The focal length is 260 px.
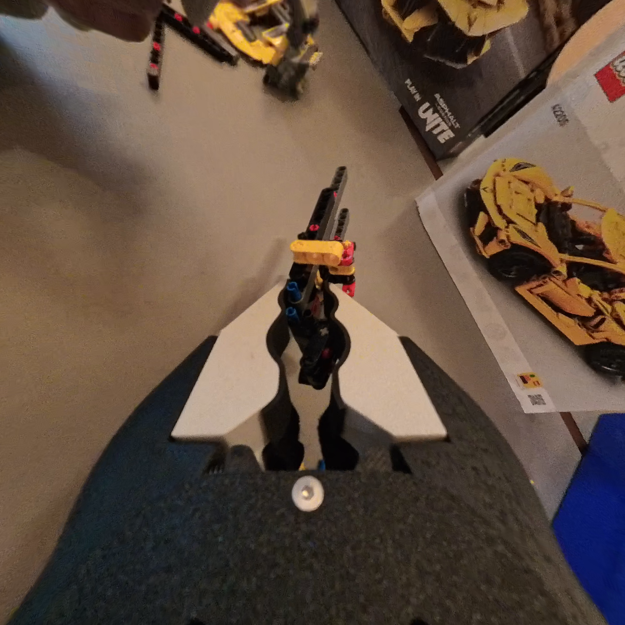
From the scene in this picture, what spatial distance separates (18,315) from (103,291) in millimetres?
39

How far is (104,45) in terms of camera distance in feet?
0.676

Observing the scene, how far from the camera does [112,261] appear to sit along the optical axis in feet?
0.555

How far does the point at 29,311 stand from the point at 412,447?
202mm

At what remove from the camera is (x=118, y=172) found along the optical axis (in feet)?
0.608

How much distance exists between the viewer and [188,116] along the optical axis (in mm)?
220

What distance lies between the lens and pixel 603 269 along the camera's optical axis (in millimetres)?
209

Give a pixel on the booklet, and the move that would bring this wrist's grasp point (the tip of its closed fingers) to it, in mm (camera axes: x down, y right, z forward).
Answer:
(527, 287), offset (-9, 207, 98)

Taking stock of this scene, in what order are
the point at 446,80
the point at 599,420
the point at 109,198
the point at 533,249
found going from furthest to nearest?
the point at 599,420 > the point at 446,80 > the point at 533,249 > the point at 109,198

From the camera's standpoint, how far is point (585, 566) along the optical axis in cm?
21.5

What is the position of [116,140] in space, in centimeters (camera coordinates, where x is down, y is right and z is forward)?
(-12.5, -14.2, 19.0)

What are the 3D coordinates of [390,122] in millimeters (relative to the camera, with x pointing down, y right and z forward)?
(-241, 99, 333)

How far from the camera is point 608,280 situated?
209 mm

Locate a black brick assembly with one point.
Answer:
[319, 294]

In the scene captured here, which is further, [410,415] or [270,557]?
[410,415]

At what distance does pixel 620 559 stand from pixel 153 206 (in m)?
0.450

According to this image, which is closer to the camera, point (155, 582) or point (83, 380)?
point (155, 582)

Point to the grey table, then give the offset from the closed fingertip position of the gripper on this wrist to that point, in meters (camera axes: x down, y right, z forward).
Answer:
[135,236], offset (-0.036, -0.120, 0.026)

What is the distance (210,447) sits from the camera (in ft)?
0.201

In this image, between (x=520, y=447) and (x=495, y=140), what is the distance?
30.0 centimetres
